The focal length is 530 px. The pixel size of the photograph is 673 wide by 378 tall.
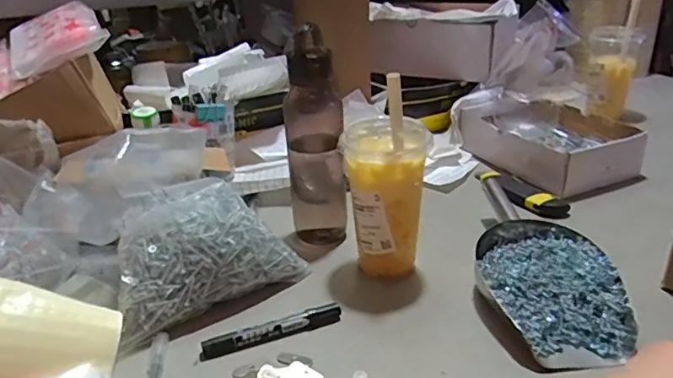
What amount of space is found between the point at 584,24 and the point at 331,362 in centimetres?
100.1

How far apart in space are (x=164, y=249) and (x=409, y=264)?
253 millimetres

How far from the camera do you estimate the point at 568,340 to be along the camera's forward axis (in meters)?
0.472

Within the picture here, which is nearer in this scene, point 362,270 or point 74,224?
point 74,224

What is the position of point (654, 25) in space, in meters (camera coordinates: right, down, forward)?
(0.774, -0.397, 1.297)

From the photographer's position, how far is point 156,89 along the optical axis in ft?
2.750

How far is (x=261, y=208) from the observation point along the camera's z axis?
2.424 feet

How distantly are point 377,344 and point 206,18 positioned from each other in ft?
2.741

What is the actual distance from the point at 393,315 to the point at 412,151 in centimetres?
16.4

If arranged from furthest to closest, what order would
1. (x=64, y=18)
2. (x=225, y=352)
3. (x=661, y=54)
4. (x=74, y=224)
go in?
(x=661, y=54) > (x=64, y=18) > (x=74, y=224) > (x=225, y=352)

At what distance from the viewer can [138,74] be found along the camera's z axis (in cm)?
89.8

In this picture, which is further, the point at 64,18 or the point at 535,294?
the point at 64,18

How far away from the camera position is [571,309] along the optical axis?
48.7 cm

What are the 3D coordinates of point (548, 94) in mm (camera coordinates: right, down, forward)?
(439, -196, 1104)

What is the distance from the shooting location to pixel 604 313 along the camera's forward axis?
478 mm

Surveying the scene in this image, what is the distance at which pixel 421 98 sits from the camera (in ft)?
3.150

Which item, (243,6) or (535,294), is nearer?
(535,294)

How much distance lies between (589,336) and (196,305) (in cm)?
35.9

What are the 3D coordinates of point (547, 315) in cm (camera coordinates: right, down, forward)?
(19.3, 11.6, 48.6)

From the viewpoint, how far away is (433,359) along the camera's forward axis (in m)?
0.471

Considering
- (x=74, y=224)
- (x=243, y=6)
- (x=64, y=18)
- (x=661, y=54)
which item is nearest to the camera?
(x=74, y=224)

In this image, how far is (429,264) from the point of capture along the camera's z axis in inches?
23.77

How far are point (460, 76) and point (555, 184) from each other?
0.293 metres
